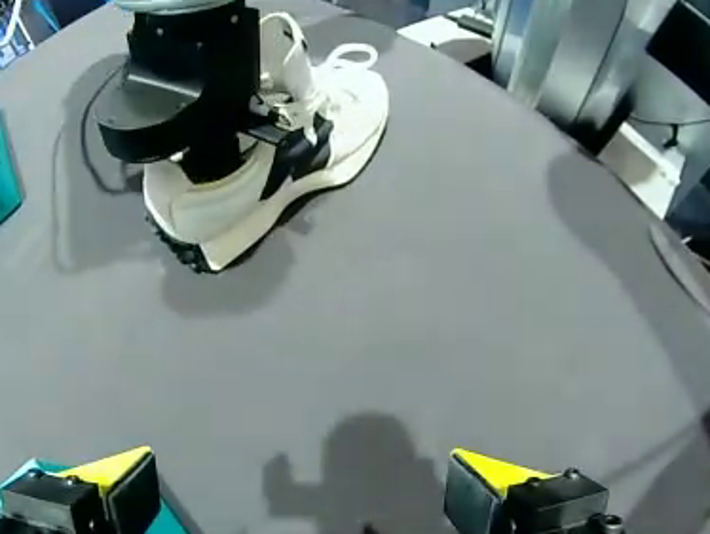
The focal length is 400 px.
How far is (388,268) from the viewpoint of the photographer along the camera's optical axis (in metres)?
0.360

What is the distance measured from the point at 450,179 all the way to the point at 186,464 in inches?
14.63

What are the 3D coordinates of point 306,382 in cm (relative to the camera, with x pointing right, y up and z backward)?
(-3.8, -9.1, -30.8)

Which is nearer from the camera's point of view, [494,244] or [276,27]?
[276,27]

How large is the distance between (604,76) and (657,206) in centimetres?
31.5

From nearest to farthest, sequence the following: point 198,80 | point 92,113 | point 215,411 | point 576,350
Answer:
point 198,80
point 215,411
point 576,350
point 92,113

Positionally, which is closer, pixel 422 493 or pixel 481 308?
pixel 422 493

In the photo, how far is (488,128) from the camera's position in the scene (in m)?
0.463

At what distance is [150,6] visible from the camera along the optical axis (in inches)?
6.31

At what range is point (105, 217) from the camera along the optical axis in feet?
1.258

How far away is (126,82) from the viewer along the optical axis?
211mm

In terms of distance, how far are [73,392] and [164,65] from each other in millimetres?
289

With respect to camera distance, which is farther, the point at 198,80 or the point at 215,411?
the point at 215,411

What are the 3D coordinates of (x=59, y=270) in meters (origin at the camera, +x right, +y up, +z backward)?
(-0.316, 0.005, -0.349)

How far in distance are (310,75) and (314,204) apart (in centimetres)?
12.8

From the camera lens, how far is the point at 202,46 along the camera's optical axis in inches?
7.59

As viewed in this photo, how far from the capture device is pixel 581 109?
738 mm

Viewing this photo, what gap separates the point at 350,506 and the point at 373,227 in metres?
0.247

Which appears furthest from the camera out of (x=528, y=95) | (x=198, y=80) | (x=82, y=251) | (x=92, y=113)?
(x=528, y=95)

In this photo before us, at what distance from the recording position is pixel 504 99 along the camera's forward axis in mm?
497

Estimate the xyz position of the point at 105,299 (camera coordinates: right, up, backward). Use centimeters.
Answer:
(-24.1, -2.6, -33.5)

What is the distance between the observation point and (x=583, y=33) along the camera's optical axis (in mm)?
577

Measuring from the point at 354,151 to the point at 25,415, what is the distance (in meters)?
0.420
